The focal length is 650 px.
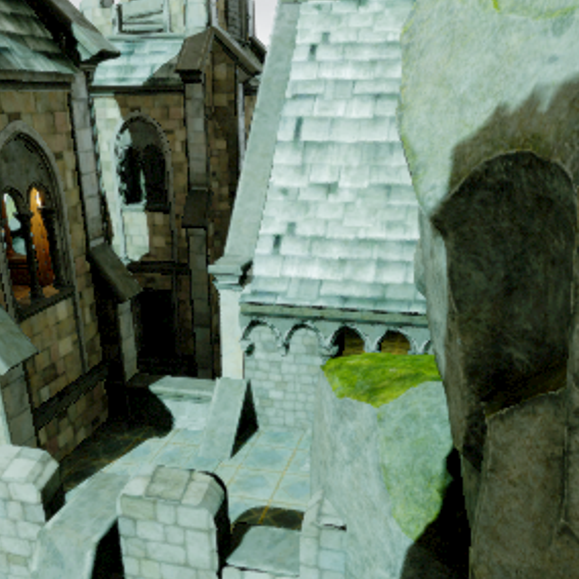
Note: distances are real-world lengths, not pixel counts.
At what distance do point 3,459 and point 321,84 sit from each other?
36.8 feet

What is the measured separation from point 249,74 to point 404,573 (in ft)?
63.8

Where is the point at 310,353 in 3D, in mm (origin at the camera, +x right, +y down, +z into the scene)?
(442, 1437, 13860)

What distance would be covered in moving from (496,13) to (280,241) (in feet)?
31.8

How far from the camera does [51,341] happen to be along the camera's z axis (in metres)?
12.9

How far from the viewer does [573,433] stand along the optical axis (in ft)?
13.5

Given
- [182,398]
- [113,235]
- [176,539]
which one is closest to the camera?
[176,539]

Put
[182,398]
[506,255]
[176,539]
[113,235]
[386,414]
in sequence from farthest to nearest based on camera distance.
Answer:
1. [113,235]
2. [182,398]
3. [176,539]
4. [386,414]
5. [506,255]

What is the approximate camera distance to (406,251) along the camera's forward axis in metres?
13.7

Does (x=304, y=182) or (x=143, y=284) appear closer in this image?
(x=304, y=182)

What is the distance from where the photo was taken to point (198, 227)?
76.2ft

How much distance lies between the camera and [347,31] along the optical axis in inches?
657

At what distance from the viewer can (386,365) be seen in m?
7.39

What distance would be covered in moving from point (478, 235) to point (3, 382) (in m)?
8.57

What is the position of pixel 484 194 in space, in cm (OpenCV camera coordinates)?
(138, -63, 485)

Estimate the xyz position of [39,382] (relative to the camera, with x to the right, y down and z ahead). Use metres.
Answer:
(-4.89, 1.86, 12.50)

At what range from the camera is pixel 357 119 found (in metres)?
15.5

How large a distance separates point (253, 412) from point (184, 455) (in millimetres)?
1943

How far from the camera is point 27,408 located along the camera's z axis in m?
11.3

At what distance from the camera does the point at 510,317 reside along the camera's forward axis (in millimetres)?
5100

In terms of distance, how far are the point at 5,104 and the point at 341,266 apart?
267 inches

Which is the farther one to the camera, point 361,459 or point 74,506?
point 74,506
